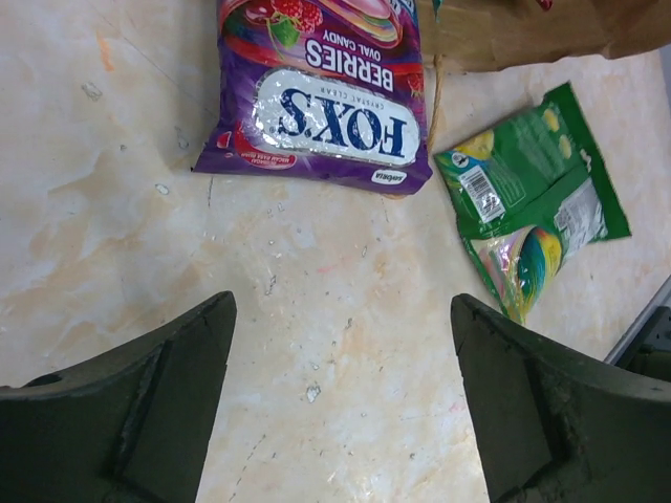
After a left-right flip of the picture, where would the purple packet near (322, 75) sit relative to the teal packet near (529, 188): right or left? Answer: right
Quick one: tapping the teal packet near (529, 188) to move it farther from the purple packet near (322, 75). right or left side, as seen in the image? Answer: left
